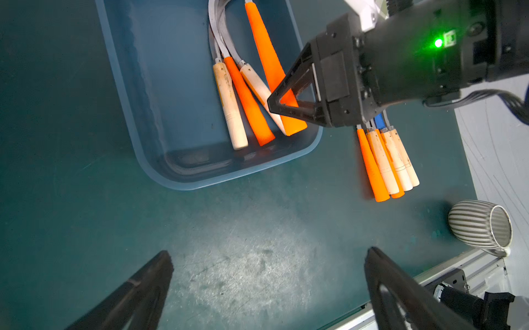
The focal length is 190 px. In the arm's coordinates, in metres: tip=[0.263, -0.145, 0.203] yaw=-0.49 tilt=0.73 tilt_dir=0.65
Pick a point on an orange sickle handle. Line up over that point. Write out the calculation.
Orange sickle handle: pixel (381, 194)
Going straight down, the gripper lands at: (216, 222)
Gap right in the image ~ 0.321 m
Gap up in the image ~ 0.038 m
Image right, in the arm's axes = (cos(yaw), sin(yaw)) = (cos(-0.49), sin(-0.49)) = (0.882, -0.471)
Image up, in the arm's axes = (-sin(yaw), cos(yaw)) = (0.471, 0.882)
Move = gap right * image right + gap up * image up = 0.321 * (0.882, -0.471) + 0.038 * (0.471, 0.882) = (0.301, -0.118) m
New position = tip + move = (0.263, -0.145) + (0.301, -0.118) = (0.564, -0.263) m
Distance to move = sqrt(0.301**2 + (-0.118)**2) = 0.323 m
Lined up already (within 0.02 m)? 0.323 >= 0.02, so no
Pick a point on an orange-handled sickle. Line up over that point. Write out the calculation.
Orange-handled sickle: pixel (263, 133)
Going straight down, the gripper lands at: (216, 222)
Gap right in the image ~ 0.069 m
Gap up in the image ~ 0.131 m
Image right, in the arm's axes = (cos(yaw), sin(yaw)) = (cos(-0.49), sin(-0.49)) = (0.882, -0.471)
Image up, in the arm's axes = (-sin(yaw), cos(yaw)) = (0.471, 0.882)
Move = gap right * image right + gap up * image up = 0.069 * (0.882, -0.471) + 0.131 * (0.471, 0.882) = (0.123, 0.083) m
New position = tip + move = (0.263, -0.145) + (0.123, 0.083) = (0.386, -0.062) m
Distance to move = sqrt(0.123**2 + 0.083**2) = 0.148 m
Lined up already (within 0.02 m)? 0.148 >= 0.02, so no
